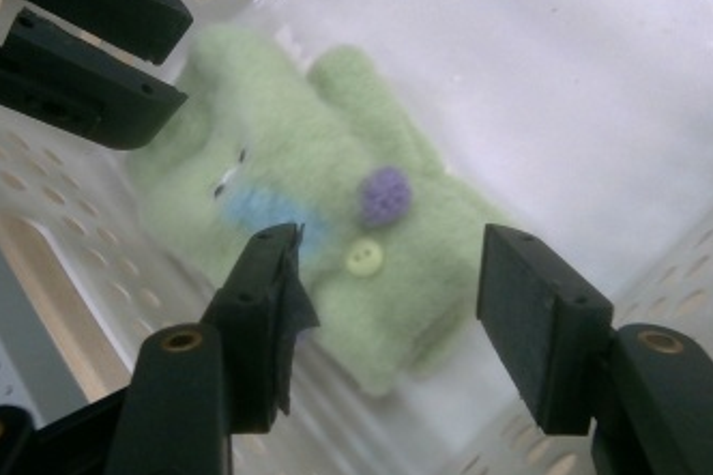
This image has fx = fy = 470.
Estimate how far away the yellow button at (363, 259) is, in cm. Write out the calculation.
Physical size ~ 1.1 cm
Edges: (355, 276), (373, 241)
Size in the image = sqrt((373 - 355)**2 + (276 - 241)**2) = 39 px
Distance = focal length * physical size / size in the image = 470 * 1.1 / 39 = 13.3 cm
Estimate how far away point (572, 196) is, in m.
0.163
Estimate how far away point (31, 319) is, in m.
0.106
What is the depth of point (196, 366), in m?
0.059
